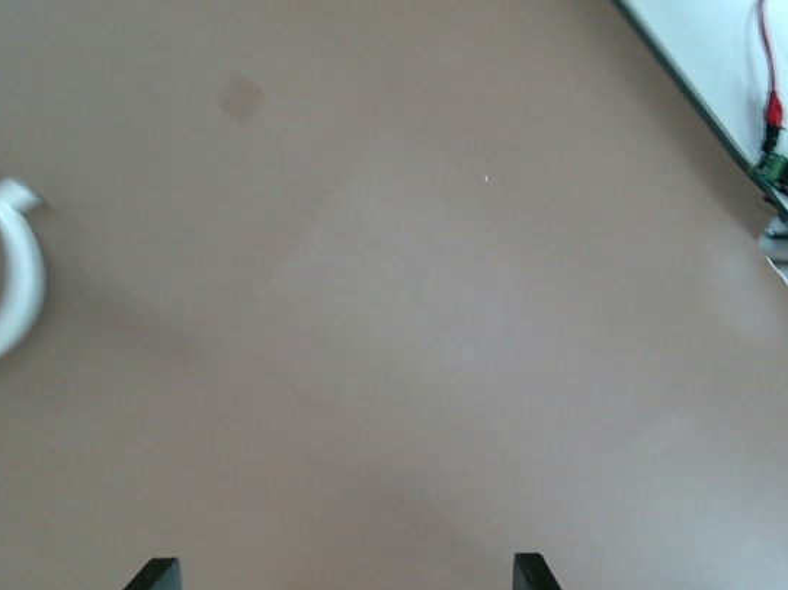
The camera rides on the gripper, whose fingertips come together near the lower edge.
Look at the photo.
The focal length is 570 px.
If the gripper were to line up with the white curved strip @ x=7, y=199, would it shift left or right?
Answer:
Left.
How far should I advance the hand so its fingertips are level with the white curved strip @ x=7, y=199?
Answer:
24.2 centimetres.
